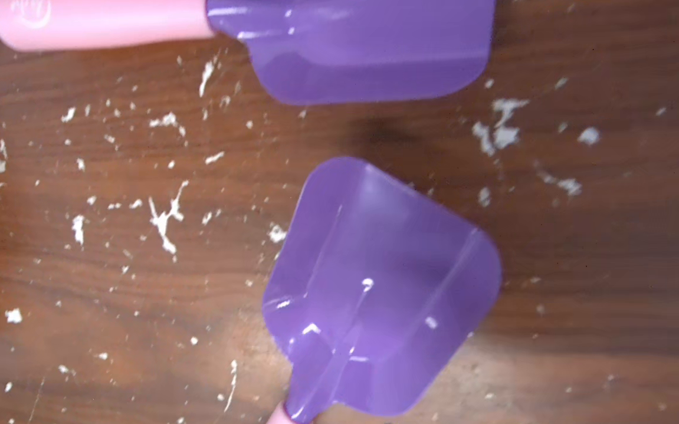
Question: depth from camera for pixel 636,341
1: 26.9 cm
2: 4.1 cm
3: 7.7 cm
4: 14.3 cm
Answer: 4

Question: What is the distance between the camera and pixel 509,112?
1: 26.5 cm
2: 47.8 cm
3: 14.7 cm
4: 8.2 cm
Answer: 3

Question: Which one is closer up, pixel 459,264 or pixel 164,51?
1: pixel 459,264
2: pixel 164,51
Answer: 1

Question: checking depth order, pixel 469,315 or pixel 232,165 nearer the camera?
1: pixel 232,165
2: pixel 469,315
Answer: 2

